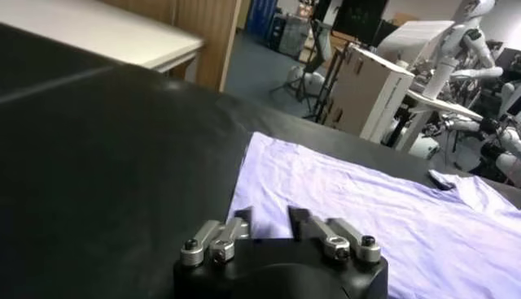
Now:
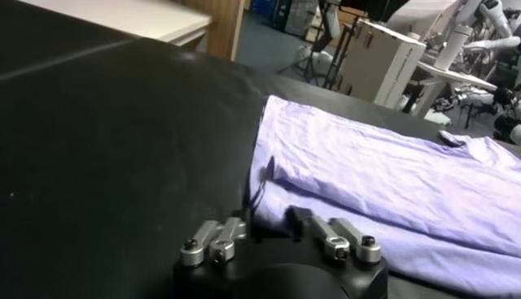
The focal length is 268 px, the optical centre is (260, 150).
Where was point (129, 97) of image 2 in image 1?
[99, 135]
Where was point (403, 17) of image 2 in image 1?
[392, 44]
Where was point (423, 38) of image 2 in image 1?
[412, 65]
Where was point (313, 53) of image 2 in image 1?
[305, 73]
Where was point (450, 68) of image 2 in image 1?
[438, 97]
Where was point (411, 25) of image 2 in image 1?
[399, 52]
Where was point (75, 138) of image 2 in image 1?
[26, 190]
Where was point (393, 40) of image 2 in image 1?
[382, 68]
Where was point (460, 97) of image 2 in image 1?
[447, 123]
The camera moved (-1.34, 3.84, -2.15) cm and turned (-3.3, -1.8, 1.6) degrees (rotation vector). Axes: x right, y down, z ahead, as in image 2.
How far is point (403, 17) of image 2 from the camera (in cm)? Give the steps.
In image 1: (392, 44)
Lens distortion: small
Corrected for the turn = (392, 44) rotated by (3.3, 1.8, -1.6) degrees = (403, 20)
Disparity in y = 20 - 17 = 3 px, too small to triangulate
Depth by eye ≈ 245.4 cm
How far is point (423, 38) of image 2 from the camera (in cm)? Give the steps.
In image 1: (412, 65)
Lens distortion: small
Corrected for the turn = (412, 65) rotated by (3.3, 1.8, -1.6) degrees = (424, 41)
Disparity in y = 41 - 38 = 3 px, too small to triangulate
Depth by eye ≈ 209.0 cm
